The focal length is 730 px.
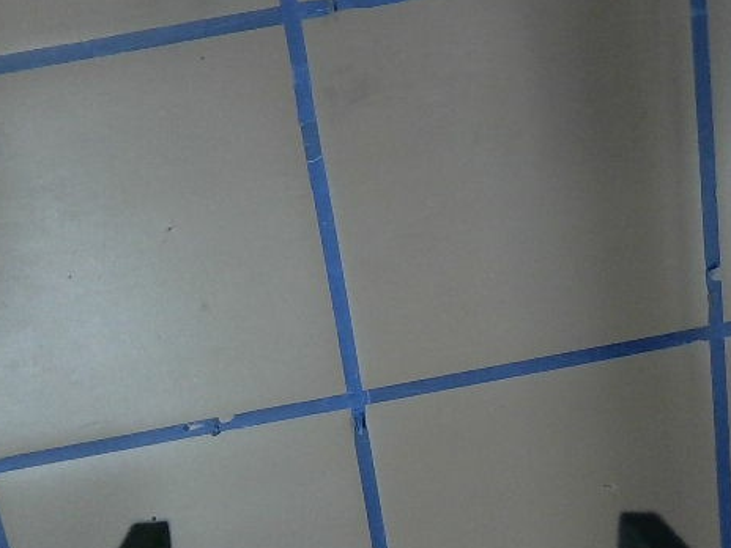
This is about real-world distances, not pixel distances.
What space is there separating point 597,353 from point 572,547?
0.463ft

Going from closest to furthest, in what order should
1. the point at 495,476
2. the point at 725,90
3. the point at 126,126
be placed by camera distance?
the point at 126,126
the point at 725,90
the point at 495,476

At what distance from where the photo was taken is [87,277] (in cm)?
43.9

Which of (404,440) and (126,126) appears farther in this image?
(404,440)

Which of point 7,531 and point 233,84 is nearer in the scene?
point 233,84

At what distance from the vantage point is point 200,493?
47.8 centimetres

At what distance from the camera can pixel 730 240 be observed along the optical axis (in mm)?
474

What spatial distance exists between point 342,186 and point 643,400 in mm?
246

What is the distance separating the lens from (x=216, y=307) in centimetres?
45.1

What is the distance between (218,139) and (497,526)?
0.317 metres

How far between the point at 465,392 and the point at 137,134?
260 millimetres

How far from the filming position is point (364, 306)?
46.0cm

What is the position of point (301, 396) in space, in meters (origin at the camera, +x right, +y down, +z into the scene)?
(-0.041, 0.078, 0.470)

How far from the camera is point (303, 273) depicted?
17.79 inches

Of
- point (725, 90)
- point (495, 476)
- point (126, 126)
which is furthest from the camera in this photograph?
point (495, 476)

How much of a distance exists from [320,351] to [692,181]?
25.5cm

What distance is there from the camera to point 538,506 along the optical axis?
50.4 cm

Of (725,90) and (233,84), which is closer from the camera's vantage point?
(233,84)

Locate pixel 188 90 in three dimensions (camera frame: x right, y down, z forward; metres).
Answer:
(-0.103, -0.107, 0.421)

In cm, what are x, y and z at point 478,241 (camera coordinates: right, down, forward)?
(7.0, -2.0, 45.8)

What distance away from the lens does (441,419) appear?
48.3cm

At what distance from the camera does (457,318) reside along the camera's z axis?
468 millimetres

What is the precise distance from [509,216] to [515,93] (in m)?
0.074
